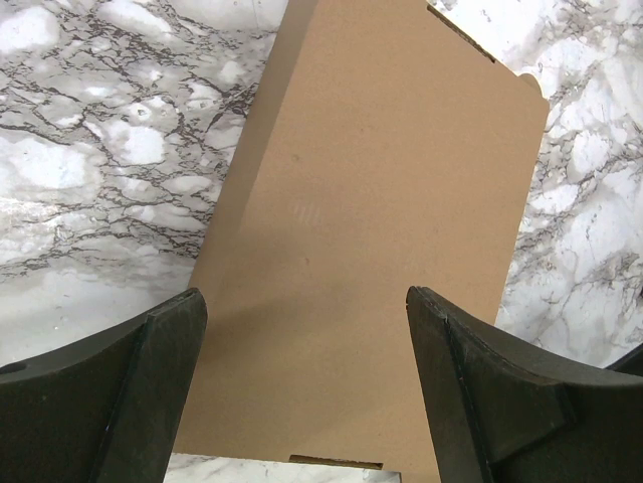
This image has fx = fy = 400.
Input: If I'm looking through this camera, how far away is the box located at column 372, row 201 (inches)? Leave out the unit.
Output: 8.2
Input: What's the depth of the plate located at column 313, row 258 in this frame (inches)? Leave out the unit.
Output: Not in view
